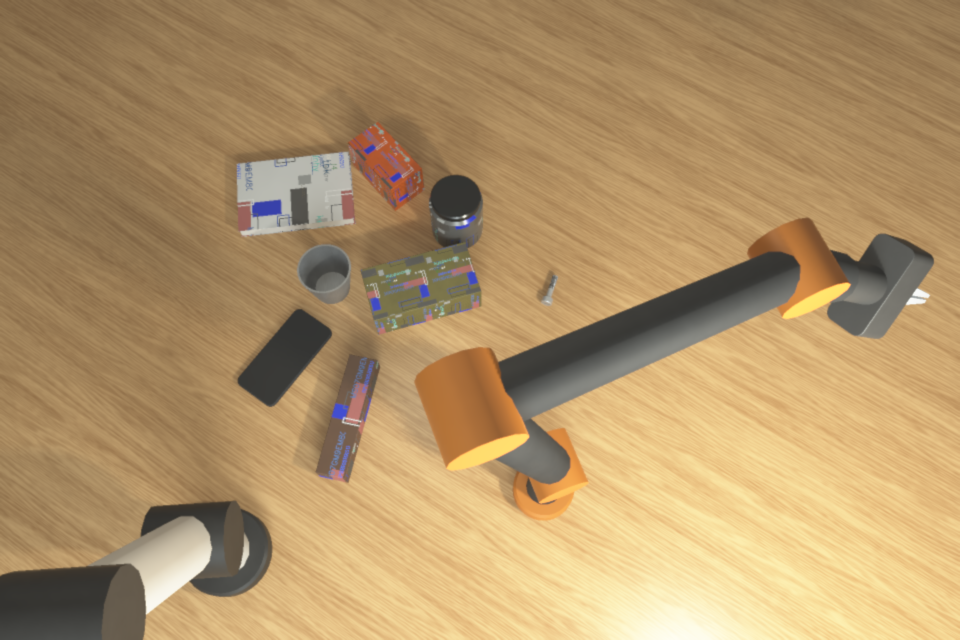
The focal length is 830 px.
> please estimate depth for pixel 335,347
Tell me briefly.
Looks like 1.36m.
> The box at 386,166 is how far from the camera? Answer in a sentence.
Its depth is about 1.40m.
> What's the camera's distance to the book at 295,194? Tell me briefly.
Roughly 1.44m from the viewpoint.
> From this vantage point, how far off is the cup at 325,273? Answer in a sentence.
It's roughly 1.41m from the lens.
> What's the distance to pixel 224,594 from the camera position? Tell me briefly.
Roughly 1.19m from the viewpoint.
